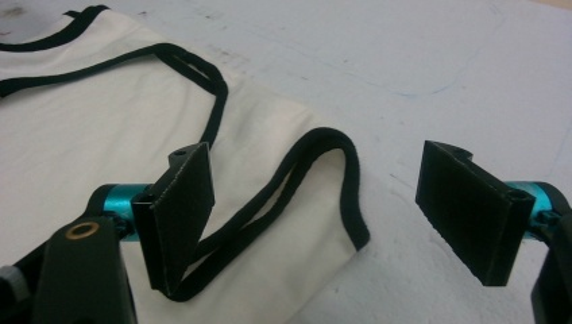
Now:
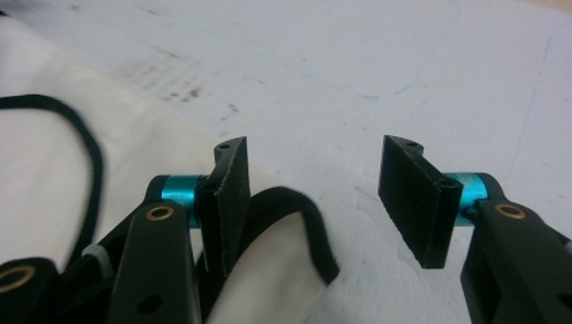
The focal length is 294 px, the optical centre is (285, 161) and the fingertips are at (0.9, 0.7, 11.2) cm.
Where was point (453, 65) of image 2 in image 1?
[495, 70]
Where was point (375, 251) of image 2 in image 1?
[407, 232]
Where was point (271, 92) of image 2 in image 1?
[313, 87]
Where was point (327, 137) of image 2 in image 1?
[364, 128]
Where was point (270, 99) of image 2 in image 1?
[311, 93]
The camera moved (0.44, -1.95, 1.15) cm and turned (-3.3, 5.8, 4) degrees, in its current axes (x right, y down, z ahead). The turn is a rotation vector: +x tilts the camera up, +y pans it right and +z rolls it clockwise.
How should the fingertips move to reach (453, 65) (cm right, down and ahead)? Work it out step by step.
Match in image 1: (495, 70)
Lens distortion: small
Corrected for the turn = (495, 70) rotated by (3.3, -5.8, -4) degrees = (450, 45)
Shift in y = 45 - 65 = -20 px
Pixels from centre = 45 - 161 = -116 px
Depth = (focal length × move down - pixels from centre × move ahead) / shift = (294 × (-1.95) - (-116) × 1.15) / (-20) = (-573.3 - (-133.4)) / (-20) = -439.9 / (-20) = 22.0 cm
Right of the camera ≈ 12.7 cm
Down from the camera ≈ -7.3 cm
Offset = (right, down, depth) - fingertips = (12.7, -7.3, 22.0) - (0.9, 0.7, 11.2) = (11.8, -8.0, 10.8) cm
Would closing now pinch that exact spot? no
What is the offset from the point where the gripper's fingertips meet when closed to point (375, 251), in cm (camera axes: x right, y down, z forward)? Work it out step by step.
Match in image 1: (407, 232)
Lens distortion: small
Corrected for the turn = (407, 232) rotated by (3.3, -5.8, -4) degrees = (376, 205)
Shift in y = 205 - 251 = -46 px
Pixels from centre = 205 - 161 = 44 px
Depth = (focal length × move down - pixels from centre × move ahead) / shift = (294 × (-1.95) - 44 × 1.15) / (-46) = (-573.3 - 50.6) / (-46) = -623.9 / (-46) = 13.6 cm
Right of the camera = (x - centre x) × depth / focal length = (375 - 285) × 13.6 / 294 = 4.2 cm
Down from the camera = (y - centre y) × depth / focal length = (251 - 161) × 13.6 / 294 = 4.2 cm
Offset = (right, down, depth) - fingertips = (4.2, 4.2, 13.6) - (0.9, 0.7, 11.2) = (3.3, 3.5, 2.4) cm
Would closing now pinch that exact spot? no
